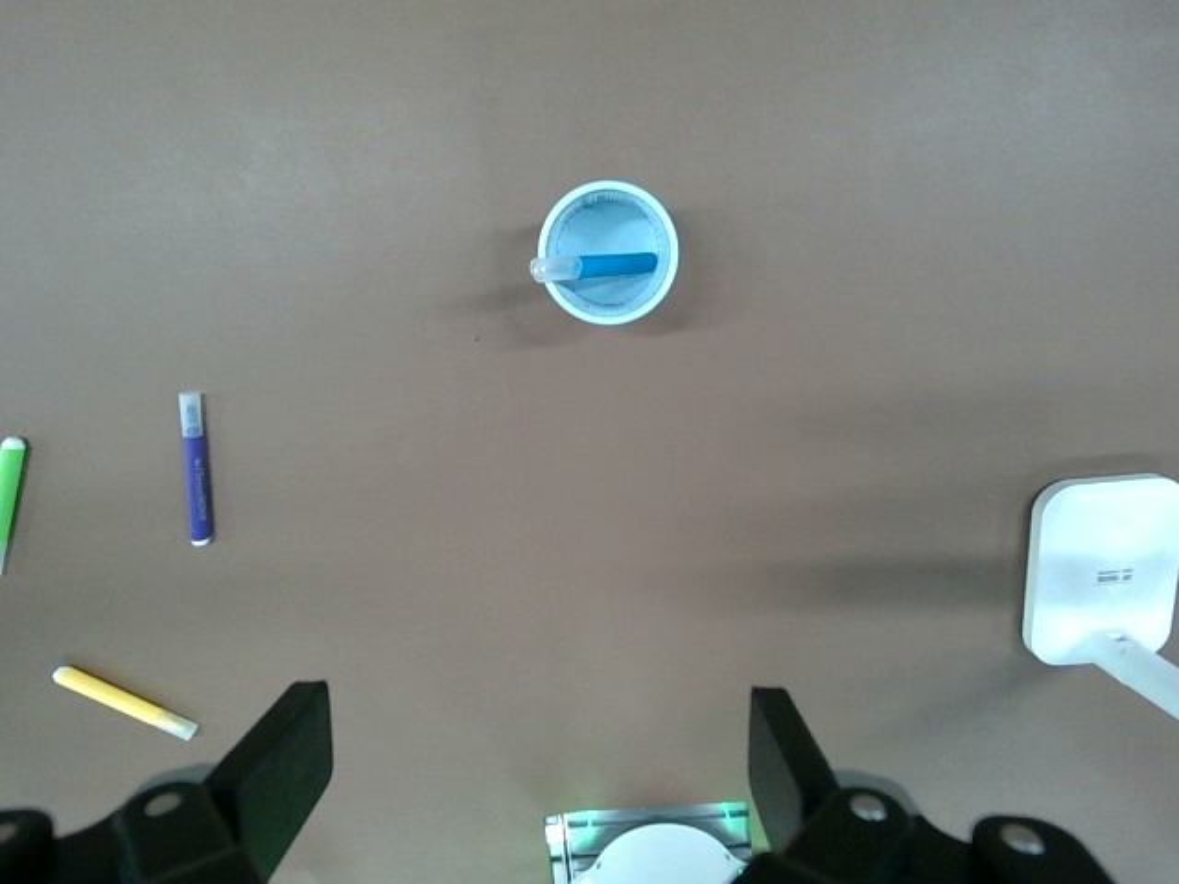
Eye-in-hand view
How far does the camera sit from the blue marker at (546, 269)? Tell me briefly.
Estimated at 446 millimeters.
